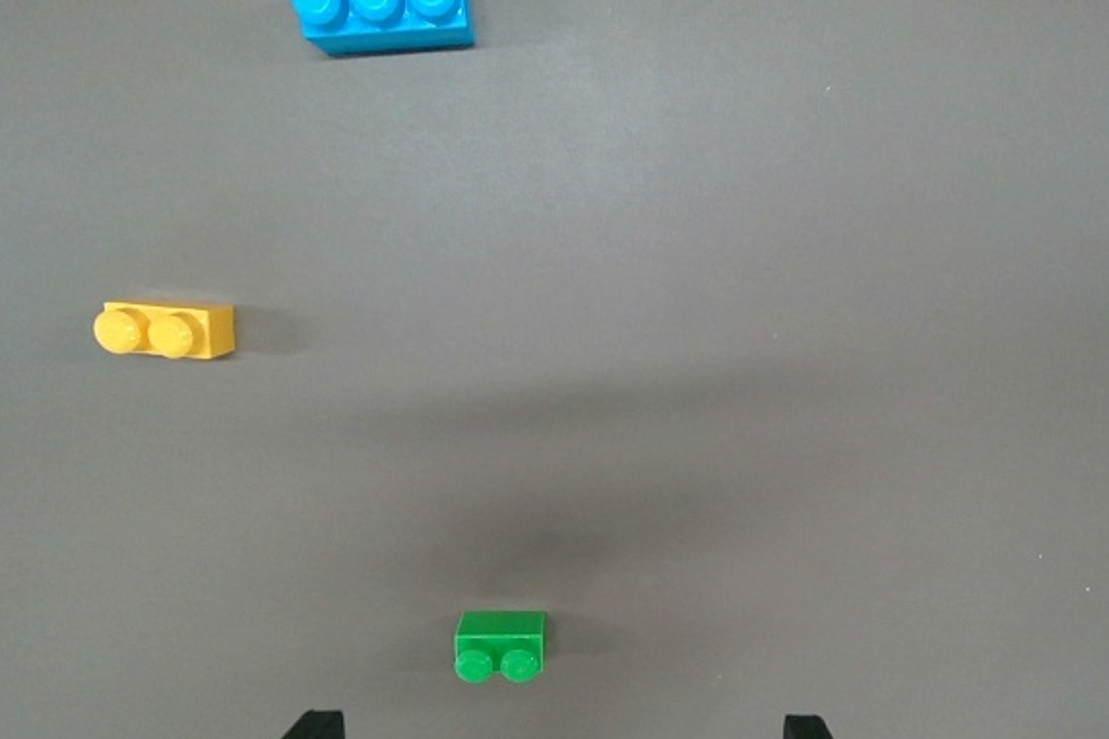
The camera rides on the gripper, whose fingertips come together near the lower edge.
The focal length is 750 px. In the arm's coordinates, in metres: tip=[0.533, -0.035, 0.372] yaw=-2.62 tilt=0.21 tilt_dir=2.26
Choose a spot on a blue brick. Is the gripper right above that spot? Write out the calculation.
Blue brick: pixel (351, 14)
Going straight down, the gripper lands at: (579, 377)
Gap right in the picture ≈ -0.122 m
Gap up in the picture ≈ 0.221 m
Picture right, in the arm's axes = (cos(yaw), sin(yaw)) = (cos(-2.62), sin(-2.62)) = (-0.867, -0.498)
Picture up, in the arm's axes = (-sin(yaw), cos(yaw)) = (0.498, -0.867)
Move = gap right × picture right + gap up × picture up = -0.122 × (-0.867, -0.498) + 0.221 × (0.498, -0.867) = (0.216, -0.131) m
Target = tip + move = (0.533, -0.035) + (0.216, -0.131) = (0.749, -0.166) m
Distance to move = √(0.216² + (-0.131)²) = 0.253 m
Lined up (within 0.02 m)? 0.253 ≥ 0.02, so no
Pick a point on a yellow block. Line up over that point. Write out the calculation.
Yellow block: pixel (158, 328)
Going straight down, the gripper lands at: (579, 377)
Gap right in the picture ≈ -0.253 m
Gap up in the picture ≈ 0.049 m
Picture right, in the arm's axes = (cos(yaw), sin(yaw)) = (cos(-2.62), sin(-2.62)) = (-0.867, -0.498)
Picture up, in the arm's axes = (-sin(yaw), cos(yaw)) = (0.498, -0.867)
Move = gap right × picture right + gap up × picture up = -0.253 × (-0.867, -0.498) + 0.049 × (0.498, -0.867) = (0.244, 0.084) m
Target = tip + move = (0.533, -0.035) + (0.244, 0.084) = (0.777, 0.049) m
Distance to move = √(0.244² + 0.084²) = 0.258 m
Lined up before the move (within 0.02 m)? 0.258 ≥ 0.02, so no
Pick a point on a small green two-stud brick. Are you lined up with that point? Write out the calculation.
Small green two-stud brick: pixel (495, 642)
Going straight down, the gripper lands at: (579, 377)
Gap right in the picture ≈ -0.066 m
Gap up in the picture ≈ -0.186 m
Picture right, in the arm's axes = (cos(yaw), sin(yaw)) = (cos(-2.62), sin(-2.62)) = (-0.867, -0.498)
Picture up, in the arm's axes = (-sin(yaw), cos(yaw)) = (0.498, -0.867)
Move = gap right × picture right + gap up × picture up = -0.066 × (-0.867, -0.498) + (-0.186) × (0.498, -0.867) = (-0.035, 0.194) m
Target = tip + move = (0.533, -0.035) + (-0.035, 0.194) = (0.498, 0.159) m
Distance to move = √((-0.035)² + 0.194²) = 0.197 m
Lined up (within 0.02 m)? 0.197 ≥ 0.02, so no
